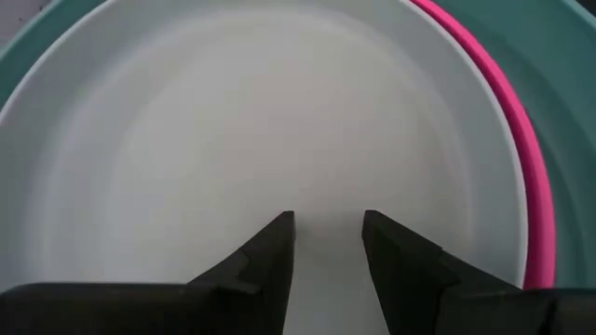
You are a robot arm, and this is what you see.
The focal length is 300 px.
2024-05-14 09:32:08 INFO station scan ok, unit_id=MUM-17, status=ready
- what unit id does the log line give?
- MUM-17
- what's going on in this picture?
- a dark two-fingered gripper is held over a stack of round, plate-like dishes, seen up close.
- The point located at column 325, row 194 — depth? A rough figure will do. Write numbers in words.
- One hundred twenty-two millimetres
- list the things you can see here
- a white plate, a pink rim under it, a teal plate-like dish and two black gripper fingers.
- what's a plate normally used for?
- serving or eating food
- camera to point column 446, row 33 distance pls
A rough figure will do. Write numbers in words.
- One hundred eleven millimetres
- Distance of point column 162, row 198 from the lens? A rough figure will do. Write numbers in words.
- One hundred thirty-one millimetres
